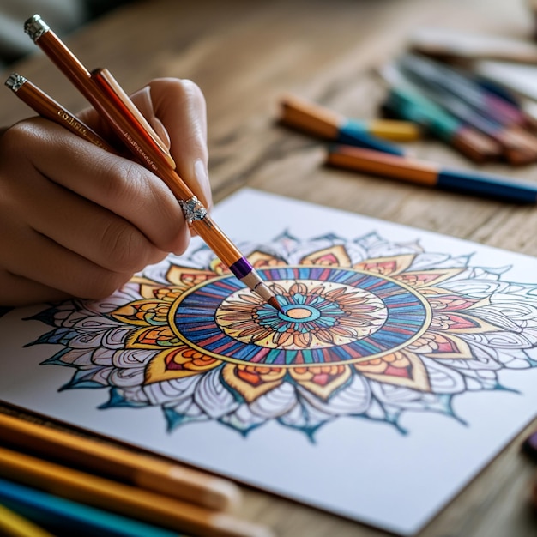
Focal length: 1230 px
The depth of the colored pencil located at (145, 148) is 0.50 m.
